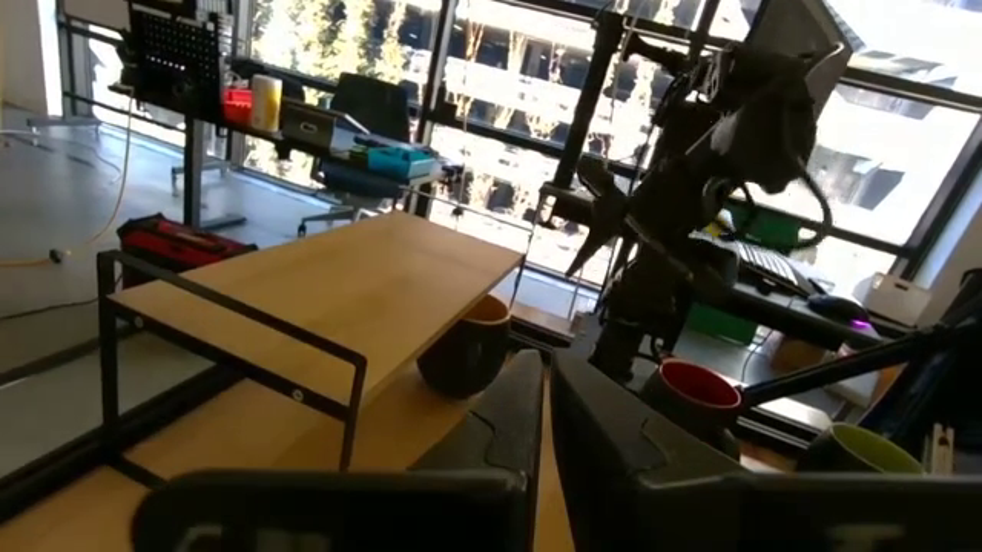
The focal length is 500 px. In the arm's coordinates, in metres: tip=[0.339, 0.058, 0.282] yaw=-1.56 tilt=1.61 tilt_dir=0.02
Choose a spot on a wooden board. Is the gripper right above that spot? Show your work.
Wooden board: at (373, 282)
Spot straight below the gripper: below the image
Offset right in the image: about -0.095 m
Offset up in the image: about 0.345 m
Image right, in the arm's axes = (cos(yaw), sin(yaw)) = (cos(-1.56), sin(-1.56)) = (0.011, -1.000)
Image up, in the arm's axes = (-sin(yaw), cos(yaw)) = (1.000, 0.011)
Move = offset right * image right + offset up * image up = -0.095 * (0.011, -1.000) + 0.345 * (1.000, 0.011) = (0.344, 0.099) m
New position = tip + move = (0.339, 0.058) + (0.344, 0.099) = (0.683, 0.157) m
Distance to move = sqrt(0.344^2 + 0.099^2) = 0.358 m
Lined up (within 0.02 m)? 0.358 >= 0.02, so no
